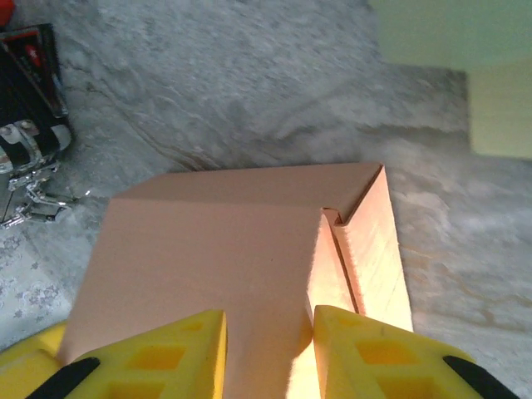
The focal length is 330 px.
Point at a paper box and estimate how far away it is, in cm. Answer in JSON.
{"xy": [261, 245], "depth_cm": 10.9}
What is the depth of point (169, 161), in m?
0.210
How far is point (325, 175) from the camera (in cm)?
12.8
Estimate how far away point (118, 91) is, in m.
0.202
